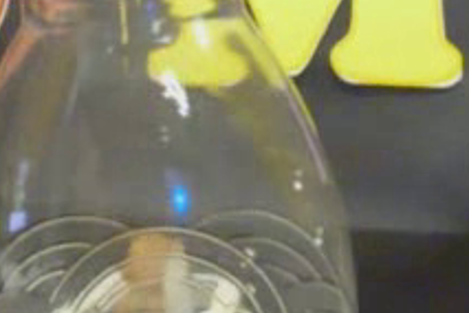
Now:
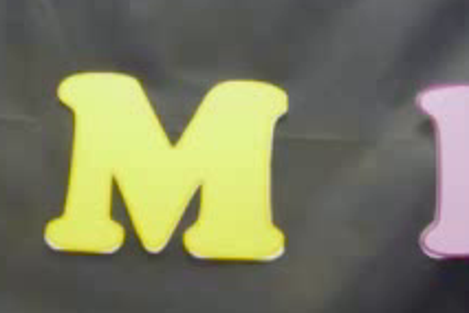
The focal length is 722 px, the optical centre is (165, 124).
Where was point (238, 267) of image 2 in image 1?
[404, 97]
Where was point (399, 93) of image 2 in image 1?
out of view
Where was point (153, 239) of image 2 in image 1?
[290, 57]
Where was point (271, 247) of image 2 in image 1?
[446, 71]
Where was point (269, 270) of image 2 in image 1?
[444, 101]
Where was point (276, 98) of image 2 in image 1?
out of view
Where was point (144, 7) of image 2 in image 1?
out of view
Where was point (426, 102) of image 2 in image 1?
out of view
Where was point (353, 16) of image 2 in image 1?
out of view
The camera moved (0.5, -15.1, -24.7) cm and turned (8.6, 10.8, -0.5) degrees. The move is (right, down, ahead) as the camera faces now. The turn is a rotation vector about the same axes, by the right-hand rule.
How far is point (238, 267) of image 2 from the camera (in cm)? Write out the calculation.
Same point in image 1: (404, 97)
Lens distortion: too large to triangulate
Depth by eye ≈ 99.9 cm
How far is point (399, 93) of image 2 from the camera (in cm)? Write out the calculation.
Same point in image 1: out of view, so can't triangulate
Depth by eye ≈ 106.4 cm
